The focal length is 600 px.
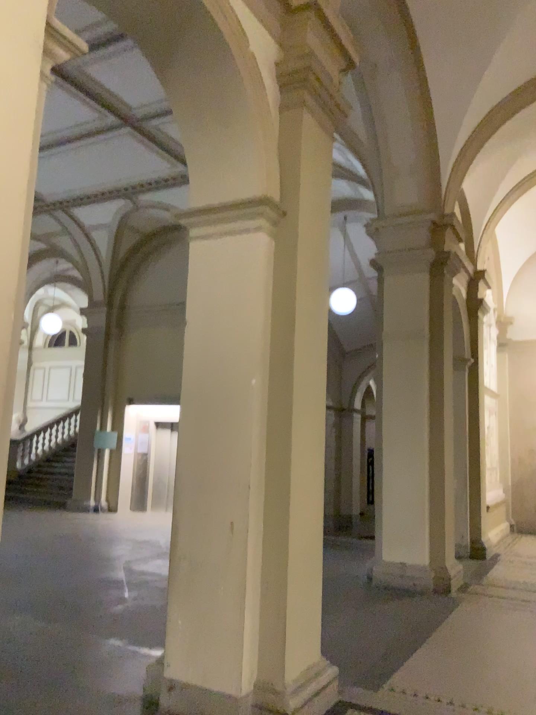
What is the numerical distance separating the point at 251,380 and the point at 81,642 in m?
2.53

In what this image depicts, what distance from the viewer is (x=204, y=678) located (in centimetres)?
355

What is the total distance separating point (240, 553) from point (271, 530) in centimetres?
23

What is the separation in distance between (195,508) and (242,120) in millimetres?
2501

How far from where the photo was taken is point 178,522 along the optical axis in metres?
3.84

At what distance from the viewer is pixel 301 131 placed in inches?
167

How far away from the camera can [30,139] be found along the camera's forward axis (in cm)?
206

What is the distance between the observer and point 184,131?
408 cm

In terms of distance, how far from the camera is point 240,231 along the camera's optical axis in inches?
154

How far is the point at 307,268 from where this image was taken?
4.17 metres

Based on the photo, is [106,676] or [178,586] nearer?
[178,586]

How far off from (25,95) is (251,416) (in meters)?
2.22

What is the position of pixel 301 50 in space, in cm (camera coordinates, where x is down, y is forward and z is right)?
(-212, 417, 23)

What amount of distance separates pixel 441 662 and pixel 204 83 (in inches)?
174

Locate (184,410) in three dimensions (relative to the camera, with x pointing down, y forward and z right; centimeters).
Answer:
(36, 395, -56)

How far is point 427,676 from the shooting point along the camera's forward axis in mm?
4266

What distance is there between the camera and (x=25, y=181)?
2.05 m

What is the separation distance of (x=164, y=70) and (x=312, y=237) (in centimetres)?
145

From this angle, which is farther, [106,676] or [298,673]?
[106,676]

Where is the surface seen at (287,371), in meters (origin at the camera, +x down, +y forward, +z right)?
(0.11, 3.95, 0.12)
